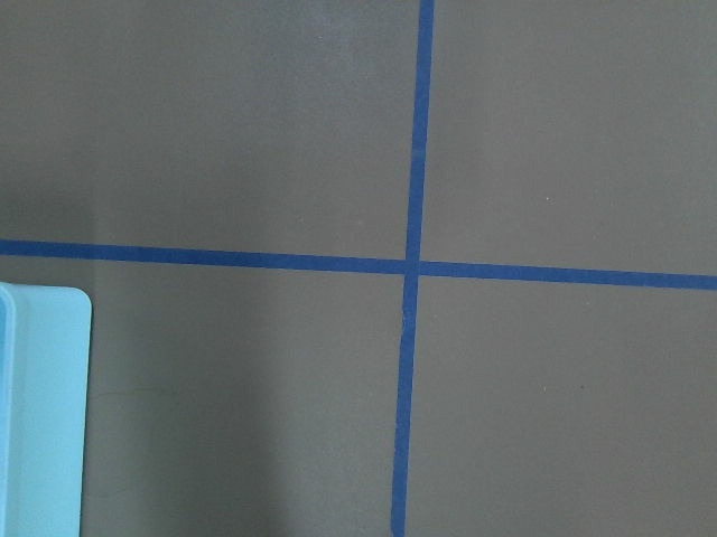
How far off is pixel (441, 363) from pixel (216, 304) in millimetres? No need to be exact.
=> 164
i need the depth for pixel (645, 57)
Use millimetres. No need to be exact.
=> 378
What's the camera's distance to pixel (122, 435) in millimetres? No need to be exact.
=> 354
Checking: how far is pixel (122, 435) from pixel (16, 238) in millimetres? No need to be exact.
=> 152
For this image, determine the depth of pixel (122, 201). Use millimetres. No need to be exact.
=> 353
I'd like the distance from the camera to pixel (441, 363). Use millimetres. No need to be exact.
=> 369
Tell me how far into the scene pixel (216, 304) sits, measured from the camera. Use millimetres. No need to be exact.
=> 358
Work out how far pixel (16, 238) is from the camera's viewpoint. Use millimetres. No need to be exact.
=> 348
